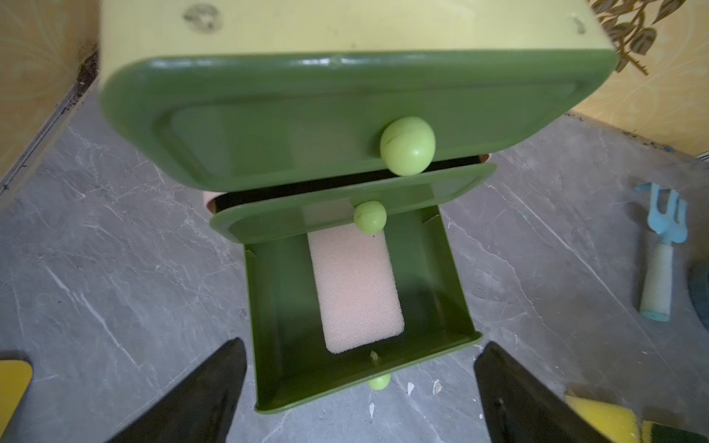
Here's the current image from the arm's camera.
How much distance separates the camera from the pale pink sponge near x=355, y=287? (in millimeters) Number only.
217
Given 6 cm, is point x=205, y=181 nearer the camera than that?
No
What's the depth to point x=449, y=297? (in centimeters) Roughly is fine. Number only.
27
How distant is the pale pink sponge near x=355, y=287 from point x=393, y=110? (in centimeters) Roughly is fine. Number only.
16
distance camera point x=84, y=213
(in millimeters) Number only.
244
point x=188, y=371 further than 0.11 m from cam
Yes
